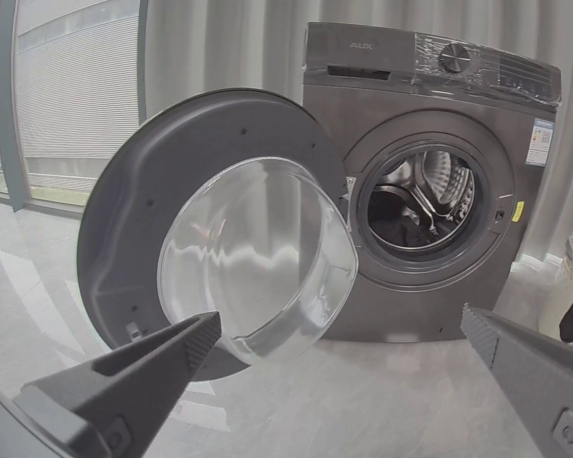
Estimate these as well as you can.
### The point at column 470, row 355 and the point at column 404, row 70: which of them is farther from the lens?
the point at column 470, row 355

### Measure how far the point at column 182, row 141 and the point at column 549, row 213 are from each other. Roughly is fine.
about 149 cm

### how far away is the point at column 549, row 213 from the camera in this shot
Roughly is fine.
about 85 cm

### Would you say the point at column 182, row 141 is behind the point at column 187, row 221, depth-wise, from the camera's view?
no

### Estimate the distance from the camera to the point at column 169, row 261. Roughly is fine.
about 28 cm

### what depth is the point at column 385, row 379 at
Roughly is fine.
about 64 cm

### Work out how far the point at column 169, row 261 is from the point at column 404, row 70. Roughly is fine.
about 48 cm

